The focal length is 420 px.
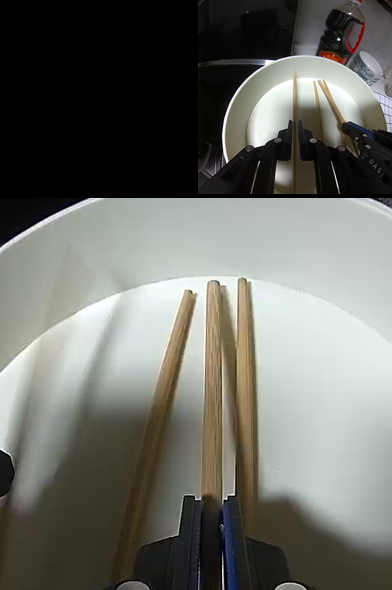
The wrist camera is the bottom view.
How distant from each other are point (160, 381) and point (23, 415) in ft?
0.25

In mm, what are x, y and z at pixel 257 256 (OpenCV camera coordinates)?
(28, -63, 183)

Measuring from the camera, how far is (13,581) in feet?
0.52

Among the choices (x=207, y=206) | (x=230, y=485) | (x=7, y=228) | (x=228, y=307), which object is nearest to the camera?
(x=230, y=485)

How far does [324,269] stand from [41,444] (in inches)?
5.95

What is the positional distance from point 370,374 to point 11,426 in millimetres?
174

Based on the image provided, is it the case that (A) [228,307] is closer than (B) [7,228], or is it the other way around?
(A) [228,307]

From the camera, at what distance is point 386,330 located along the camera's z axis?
0.16 m

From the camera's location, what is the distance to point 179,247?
0.637 ft

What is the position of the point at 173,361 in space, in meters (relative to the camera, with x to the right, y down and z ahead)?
(-0.010, -0.015, 0.186)

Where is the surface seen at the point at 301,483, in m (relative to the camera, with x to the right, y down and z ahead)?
(0.038, 0.032, 0.146)

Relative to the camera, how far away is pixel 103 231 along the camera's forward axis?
0.19m

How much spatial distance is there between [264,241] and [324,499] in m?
0.11

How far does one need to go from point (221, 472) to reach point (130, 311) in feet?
0.34

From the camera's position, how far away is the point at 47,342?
0.22 m

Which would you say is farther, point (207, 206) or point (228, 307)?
point (228, 307)

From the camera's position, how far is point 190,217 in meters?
0.18

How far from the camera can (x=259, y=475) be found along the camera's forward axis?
0.15 m

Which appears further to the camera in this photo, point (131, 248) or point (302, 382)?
point (131, 248)

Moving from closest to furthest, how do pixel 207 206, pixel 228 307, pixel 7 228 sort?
1. pixel 207 206
2. pixel 228 307
3. pixel 7 228

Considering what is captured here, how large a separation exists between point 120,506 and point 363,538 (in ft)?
0.31

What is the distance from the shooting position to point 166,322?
20.1cm

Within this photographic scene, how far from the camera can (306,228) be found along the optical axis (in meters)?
0.15
